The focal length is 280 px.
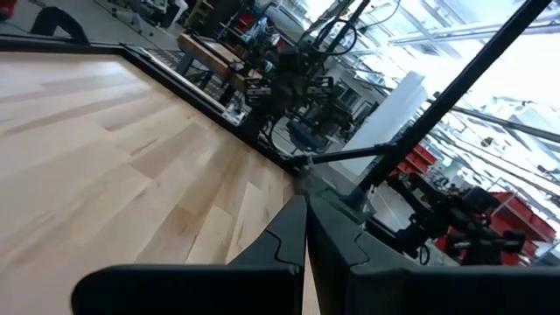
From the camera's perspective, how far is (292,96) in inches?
23.94

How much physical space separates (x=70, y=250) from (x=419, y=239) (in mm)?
893

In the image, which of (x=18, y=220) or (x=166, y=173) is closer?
(x=18, y=220)

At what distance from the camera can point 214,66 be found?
1.688m

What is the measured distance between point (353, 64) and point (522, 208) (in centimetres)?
331.7

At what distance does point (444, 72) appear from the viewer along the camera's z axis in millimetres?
4450

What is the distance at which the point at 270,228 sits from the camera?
0.249 feet

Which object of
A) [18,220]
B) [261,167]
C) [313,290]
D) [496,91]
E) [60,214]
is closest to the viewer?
[18,220]

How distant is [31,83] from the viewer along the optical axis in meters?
0.381

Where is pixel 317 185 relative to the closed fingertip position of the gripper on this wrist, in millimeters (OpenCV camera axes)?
(74, 42, 564)

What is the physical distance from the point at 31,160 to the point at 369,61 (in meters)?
5.133

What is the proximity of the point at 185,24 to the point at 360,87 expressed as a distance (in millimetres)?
3190

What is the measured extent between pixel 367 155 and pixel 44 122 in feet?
2.219

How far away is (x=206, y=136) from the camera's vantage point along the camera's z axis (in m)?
0.621

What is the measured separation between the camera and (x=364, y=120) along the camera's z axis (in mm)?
4877

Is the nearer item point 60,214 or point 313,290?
point 60,214

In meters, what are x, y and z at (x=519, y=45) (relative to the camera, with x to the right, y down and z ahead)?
(2.812, -1.351, 3.320)

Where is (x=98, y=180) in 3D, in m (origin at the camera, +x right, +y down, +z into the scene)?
(-0.207, 0.023, 0.318)

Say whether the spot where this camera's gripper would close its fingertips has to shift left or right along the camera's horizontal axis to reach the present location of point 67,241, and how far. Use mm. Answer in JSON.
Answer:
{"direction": "left", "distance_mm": 193}

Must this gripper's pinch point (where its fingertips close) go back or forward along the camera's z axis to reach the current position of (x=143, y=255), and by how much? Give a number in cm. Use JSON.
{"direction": "forward", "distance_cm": 16.9}

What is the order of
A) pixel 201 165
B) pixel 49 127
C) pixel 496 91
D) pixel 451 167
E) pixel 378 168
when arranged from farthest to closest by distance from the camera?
pixel 451 167
pixel 496 91
pixel 378 168
pixel 201 165
pixel 49 127

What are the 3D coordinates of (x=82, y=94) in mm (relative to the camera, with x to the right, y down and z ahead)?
(-310, -102, 438)

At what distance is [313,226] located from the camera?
0.087 m

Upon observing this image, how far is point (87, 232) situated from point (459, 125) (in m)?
5.366

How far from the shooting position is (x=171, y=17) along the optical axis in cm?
487.1

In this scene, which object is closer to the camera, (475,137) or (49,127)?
(49,127)

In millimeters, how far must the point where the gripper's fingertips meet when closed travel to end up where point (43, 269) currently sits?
225
